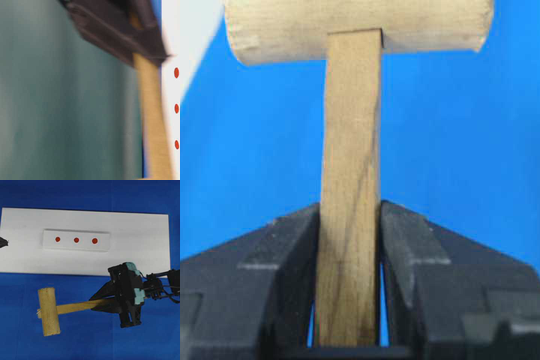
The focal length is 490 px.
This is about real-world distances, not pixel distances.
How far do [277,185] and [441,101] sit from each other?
0.450 feet

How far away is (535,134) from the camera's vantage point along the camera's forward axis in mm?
340

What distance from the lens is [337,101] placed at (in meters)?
0.14

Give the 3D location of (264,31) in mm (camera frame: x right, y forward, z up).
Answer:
(-30, 154, 47)

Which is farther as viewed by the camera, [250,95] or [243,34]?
[250,95]

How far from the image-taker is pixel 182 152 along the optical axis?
37.1 centimetres

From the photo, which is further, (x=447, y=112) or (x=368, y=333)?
(x=447, y=112)

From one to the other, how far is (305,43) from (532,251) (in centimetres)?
20.5

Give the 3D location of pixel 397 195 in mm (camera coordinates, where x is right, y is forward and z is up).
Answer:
(25, 329, -11)

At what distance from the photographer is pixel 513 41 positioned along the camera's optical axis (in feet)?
1.27

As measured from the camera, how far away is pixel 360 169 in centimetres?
13.4

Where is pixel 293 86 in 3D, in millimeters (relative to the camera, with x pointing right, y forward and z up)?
(-54, 392, 75)

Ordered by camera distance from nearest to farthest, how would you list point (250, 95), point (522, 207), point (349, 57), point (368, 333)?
1. point (368, 333)
2. point (349, 57)
3. point (522, 207)
4. point (250, 95)

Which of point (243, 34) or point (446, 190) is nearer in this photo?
point (243, 34)

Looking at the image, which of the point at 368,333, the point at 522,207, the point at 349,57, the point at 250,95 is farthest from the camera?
the point at 250,95

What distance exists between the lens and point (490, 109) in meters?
0.36

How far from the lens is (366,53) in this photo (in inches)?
5.75

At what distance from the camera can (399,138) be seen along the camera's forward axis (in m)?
0.35

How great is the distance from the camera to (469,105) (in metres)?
0.36

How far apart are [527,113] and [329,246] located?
263 millimetres

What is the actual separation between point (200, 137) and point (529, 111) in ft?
0.81

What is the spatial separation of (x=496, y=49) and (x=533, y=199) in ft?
0.45

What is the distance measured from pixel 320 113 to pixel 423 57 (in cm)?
9.6
